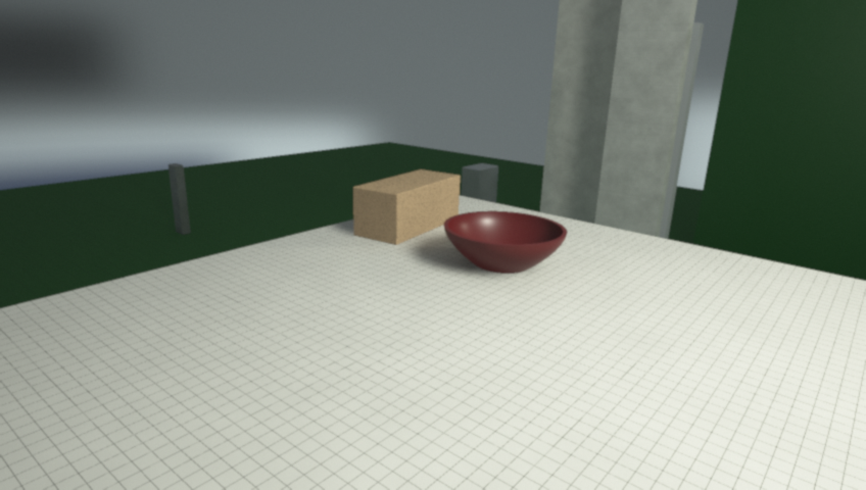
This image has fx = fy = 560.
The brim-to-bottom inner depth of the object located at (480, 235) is 3.8 centimetres.
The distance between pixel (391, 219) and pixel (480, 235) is 10.6 centimetres.
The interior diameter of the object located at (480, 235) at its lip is 12.4 centimetres.
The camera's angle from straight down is 72°.
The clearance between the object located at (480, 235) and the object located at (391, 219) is 6.4 centimetres.
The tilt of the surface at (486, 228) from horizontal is 52°.
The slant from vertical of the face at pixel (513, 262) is 43°.
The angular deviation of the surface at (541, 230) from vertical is 32°.
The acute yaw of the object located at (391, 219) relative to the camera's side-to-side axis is 58°.
